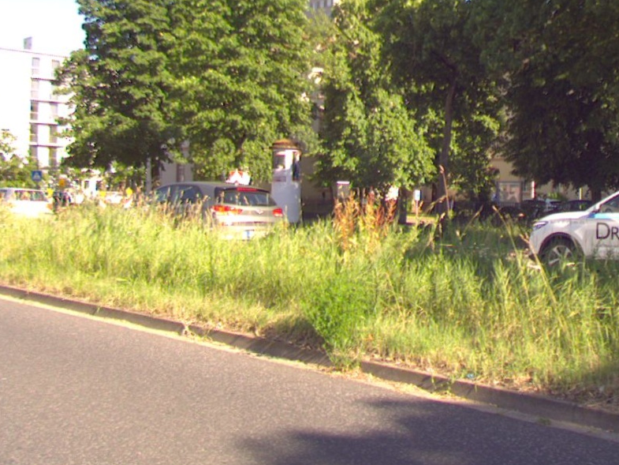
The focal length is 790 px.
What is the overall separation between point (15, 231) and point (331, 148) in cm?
4512

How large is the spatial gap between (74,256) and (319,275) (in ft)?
16.7

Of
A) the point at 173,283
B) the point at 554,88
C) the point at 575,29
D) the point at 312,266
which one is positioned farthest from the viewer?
the point at 554,88

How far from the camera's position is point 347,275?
748 cm

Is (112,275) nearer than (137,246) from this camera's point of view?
Yes

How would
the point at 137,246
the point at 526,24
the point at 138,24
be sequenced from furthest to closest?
the point at 138,24 > the point at 526,24 > the point at 137,246

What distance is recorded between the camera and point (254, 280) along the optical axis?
8.41 m

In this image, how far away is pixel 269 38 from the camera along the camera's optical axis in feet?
123

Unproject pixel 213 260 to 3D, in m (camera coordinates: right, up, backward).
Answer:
(-1.01, -0.28, -8.74)

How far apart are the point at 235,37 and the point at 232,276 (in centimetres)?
3167

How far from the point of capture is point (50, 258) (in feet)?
37.8

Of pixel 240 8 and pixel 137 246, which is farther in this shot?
pixel 240 8

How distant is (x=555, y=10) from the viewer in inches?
815

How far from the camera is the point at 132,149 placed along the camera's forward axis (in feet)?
156

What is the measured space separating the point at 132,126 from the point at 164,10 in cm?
754

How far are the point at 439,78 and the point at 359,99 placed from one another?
28795 millimetres

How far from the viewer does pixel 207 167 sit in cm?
5525

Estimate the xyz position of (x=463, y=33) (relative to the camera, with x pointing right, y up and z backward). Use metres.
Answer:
(4.69, 5.88, -23.29)

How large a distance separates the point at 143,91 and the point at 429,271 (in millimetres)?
42560

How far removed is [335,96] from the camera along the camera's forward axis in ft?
192

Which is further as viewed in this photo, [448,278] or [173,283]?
[173,283]

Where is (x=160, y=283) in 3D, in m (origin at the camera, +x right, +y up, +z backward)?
(-1.67, -0.54, -9.39)

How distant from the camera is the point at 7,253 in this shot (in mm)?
12525
